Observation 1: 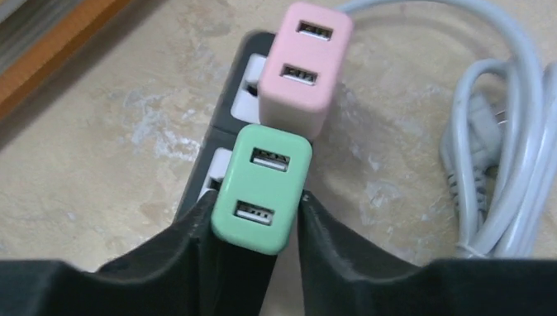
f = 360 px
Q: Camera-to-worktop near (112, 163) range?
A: 0.213 meters.
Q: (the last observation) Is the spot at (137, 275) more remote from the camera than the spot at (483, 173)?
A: No.
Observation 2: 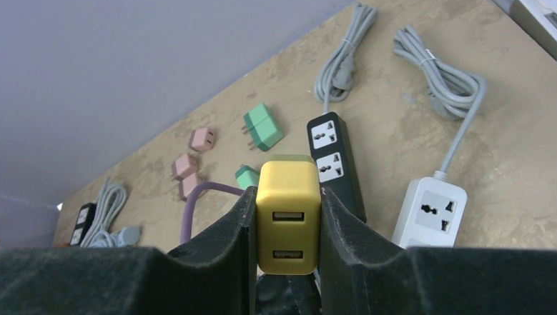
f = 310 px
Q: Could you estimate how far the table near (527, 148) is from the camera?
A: 0.311 meters.
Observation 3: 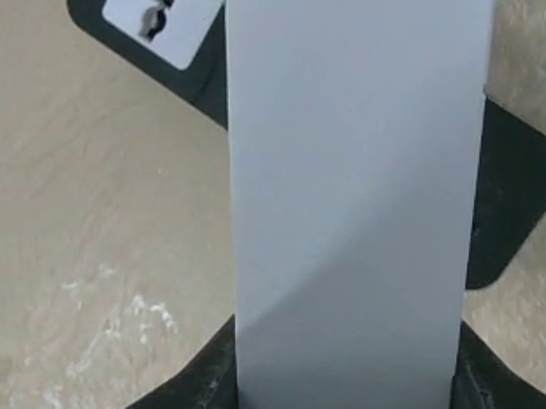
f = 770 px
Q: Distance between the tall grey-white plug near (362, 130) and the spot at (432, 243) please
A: 0.017 meters.
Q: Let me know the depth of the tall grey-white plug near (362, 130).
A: 0.090 meters.
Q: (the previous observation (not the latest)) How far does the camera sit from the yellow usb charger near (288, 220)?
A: 0.122 meters.
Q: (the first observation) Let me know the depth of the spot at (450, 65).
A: 0.197 meters.
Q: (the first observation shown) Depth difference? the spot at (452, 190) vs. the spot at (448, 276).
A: 0.139 meters.
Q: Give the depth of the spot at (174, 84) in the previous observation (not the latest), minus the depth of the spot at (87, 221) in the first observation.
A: 0.456 meters.
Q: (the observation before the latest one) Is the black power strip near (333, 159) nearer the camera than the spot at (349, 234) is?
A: No.
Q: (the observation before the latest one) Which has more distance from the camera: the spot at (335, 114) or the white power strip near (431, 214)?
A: The spot at (335, 114).
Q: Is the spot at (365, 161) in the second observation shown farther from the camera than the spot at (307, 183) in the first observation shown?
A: Yes.
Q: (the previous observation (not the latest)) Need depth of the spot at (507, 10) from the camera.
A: 0.393 meters.
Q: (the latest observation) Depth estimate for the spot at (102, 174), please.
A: 0.294 meters.
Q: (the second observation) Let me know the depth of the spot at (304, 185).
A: 0.122 meters.
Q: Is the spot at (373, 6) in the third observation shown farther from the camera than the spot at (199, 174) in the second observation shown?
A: No.
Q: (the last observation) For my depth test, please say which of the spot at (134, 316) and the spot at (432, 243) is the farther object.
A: The spot at (134, 316).
